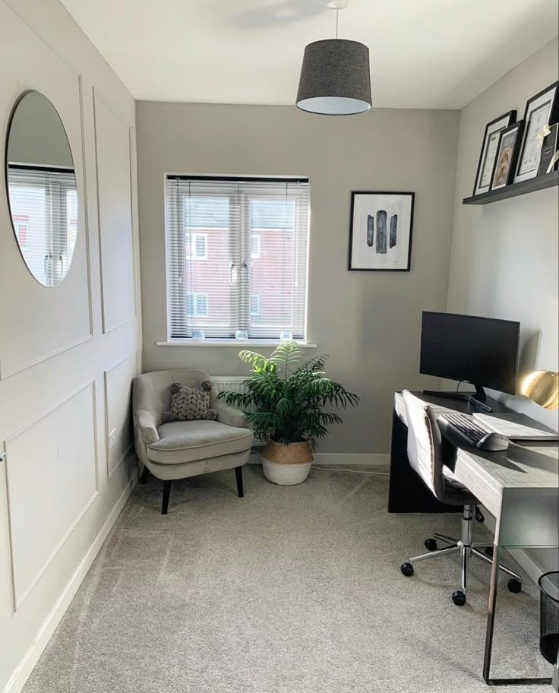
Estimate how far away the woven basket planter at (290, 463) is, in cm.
318.6
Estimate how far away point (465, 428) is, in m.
2.081
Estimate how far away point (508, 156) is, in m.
2.021
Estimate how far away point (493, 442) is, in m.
1.809
